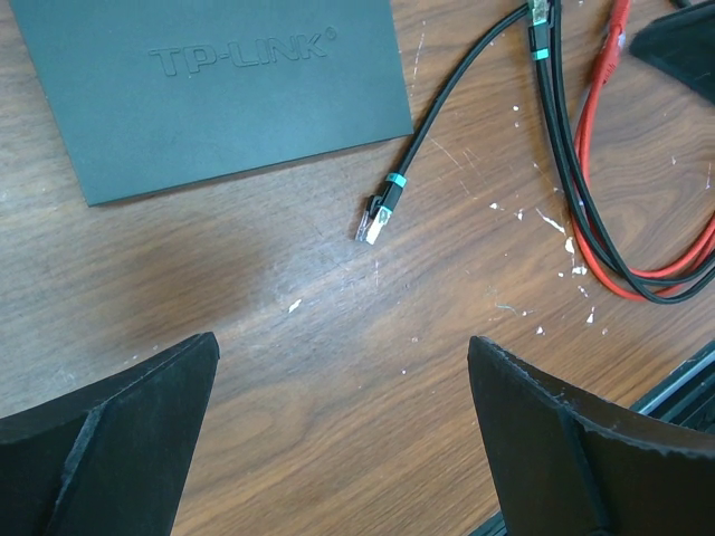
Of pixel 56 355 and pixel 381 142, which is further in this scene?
pixel 381 142

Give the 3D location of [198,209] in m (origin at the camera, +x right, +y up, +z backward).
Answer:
(-0.082, 0.031, -0.214)

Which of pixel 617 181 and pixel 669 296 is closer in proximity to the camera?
pixel 617 181

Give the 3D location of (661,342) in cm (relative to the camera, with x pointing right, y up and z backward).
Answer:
(28.7, -6.8, -41.7)

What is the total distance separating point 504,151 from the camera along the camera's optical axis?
295 millimetres

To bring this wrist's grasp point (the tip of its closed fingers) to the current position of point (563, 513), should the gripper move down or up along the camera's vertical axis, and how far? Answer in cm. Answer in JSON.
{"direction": "down", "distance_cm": 2.0}

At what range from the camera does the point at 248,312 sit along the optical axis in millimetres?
232

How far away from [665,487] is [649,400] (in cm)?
45.0

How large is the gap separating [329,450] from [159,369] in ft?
0.603

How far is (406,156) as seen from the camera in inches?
10.09

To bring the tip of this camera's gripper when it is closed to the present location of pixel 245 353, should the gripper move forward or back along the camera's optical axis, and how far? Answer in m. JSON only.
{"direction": "forward", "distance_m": 0.086}

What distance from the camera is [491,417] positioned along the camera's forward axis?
121mm

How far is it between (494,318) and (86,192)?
25.6 cm

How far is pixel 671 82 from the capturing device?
0.366m

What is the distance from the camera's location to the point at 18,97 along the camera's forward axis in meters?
0.177

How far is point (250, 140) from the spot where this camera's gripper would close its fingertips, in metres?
0.106

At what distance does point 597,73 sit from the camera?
0.313m

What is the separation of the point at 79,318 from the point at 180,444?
0.116m

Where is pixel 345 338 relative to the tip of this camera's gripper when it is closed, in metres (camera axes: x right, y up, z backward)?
(-0.003, -0.016, -0.112)

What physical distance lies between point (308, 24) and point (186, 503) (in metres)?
0.251

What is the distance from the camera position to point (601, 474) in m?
0.068

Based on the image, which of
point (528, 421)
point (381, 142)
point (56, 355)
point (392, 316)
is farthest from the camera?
point (392, 316)

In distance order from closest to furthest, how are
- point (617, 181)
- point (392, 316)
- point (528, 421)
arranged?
point (528, 421), point (392, 316), point (617, 181)

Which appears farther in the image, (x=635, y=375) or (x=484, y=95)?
(x=635, y=375)

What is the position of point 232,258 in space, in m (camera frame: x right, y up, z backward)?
(-0.068, 0.007, -0.224)

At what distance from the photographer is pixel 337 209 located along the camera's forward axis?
0.809 ft

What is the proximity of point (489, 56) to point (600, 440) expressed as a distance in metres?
0.271
